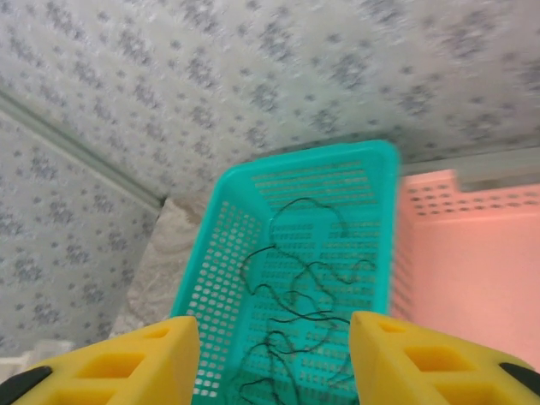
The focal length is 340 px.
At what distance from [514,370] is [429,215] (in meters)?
0.359

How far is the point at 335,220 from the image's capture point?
0.475 metres

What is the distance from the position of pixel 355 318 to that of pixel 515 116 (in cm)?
39.9

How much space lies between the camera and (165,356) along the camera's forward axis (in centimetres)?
6.9

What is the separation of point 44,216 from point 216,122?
37.9 cm

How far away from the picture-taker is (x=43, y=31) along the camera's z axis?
426 mm

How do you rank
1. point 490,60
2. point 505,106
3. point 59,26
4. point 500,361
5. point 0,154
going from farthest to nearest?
point 0,154
point 59,26
point 505,106
point 490,60
point 500,361

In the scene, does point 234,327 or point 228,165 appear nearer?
point 234,327

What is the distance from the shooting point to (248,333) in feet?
1.500

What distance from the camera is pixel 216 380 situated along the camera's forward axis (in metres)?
0.430

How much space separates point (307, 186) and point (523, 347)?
0.285 m

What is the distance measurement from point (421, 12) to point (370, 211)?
0.776ft

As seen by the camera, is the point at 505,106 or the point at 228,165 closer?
the point at 505,106

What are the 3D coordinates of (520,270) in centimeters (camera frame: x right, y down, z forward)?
(24.9, 6.7, 32.8)

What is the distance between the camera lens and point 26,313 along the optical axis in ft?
1.889

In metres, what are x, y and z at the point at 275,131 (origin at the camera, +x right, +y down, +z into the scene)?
(0.008, -0.104, 0.491)

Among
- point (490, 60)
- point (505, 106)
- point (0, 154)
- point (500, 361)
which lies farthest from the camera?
point (0, 154)

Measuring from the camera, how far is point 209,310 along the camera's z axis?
1.446 ft

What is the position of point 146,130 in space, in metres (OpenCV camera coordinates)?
(-0.211, -0.123, 0.570)

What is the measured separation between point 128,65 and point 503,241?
0.497m

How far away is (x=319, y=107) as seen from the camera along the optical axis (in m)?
0.429

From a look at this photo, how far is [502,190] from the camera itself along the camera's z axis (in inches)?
12.99

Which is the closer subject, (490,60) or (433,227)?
(490,60)
